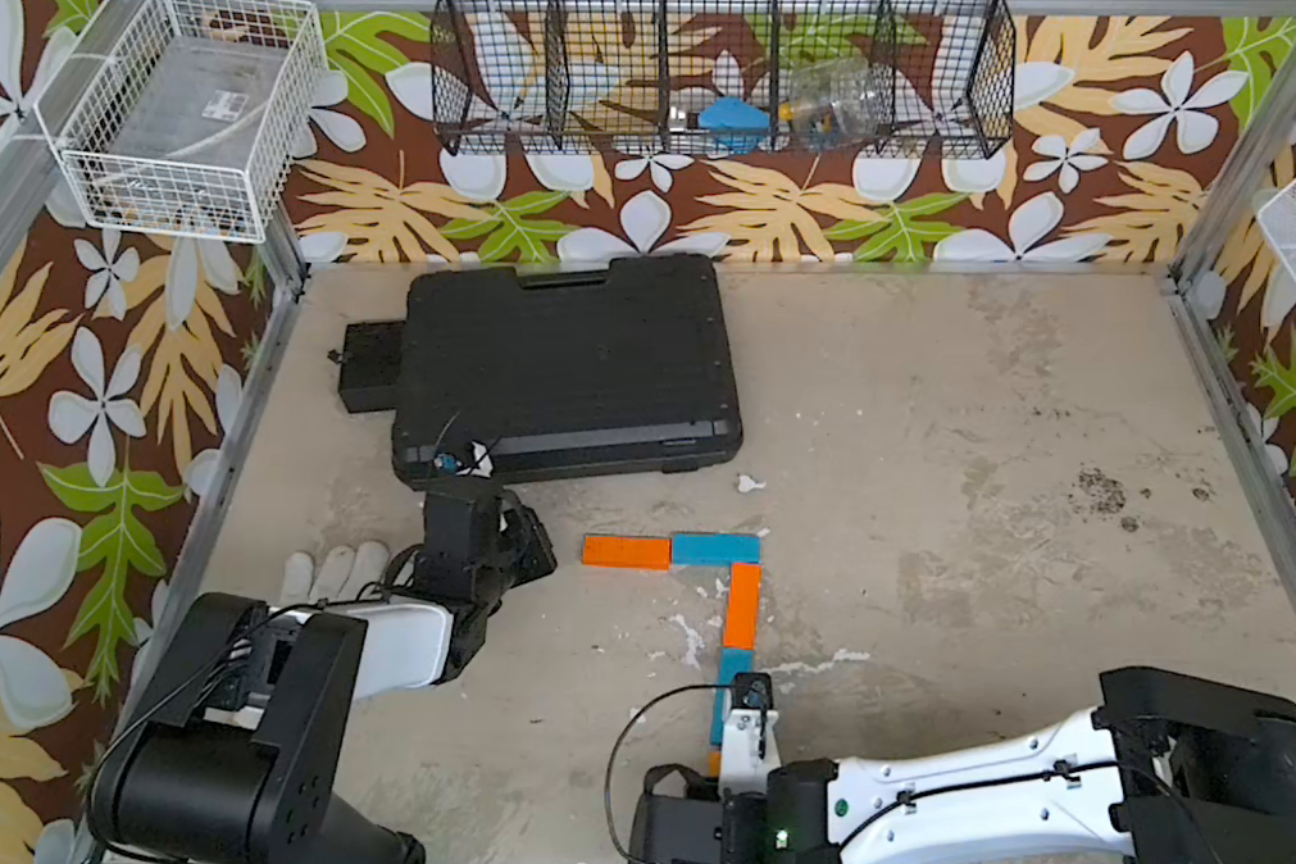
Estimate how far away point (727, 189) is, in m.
1.18
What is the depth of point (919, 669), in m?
0.91
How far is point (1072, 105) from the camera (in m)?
1.09
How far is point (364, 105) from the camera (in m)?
1.08
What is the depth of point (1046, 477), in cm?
103.8
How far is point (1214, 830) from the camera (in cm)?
42.8
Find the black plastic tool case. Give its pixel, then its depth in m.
(489, 378), 1.023 m
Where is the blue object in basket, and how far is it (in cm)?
(739, 124), 94.6 cm
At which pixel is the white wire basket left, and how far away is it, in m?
(173, 110), 0.865 m
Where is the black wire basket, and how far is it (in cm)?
(610, 50), 98.3 cm
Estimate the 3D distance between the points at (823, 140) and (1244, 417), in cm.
65.7
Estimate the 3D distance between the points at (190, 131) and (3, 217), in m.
0.20
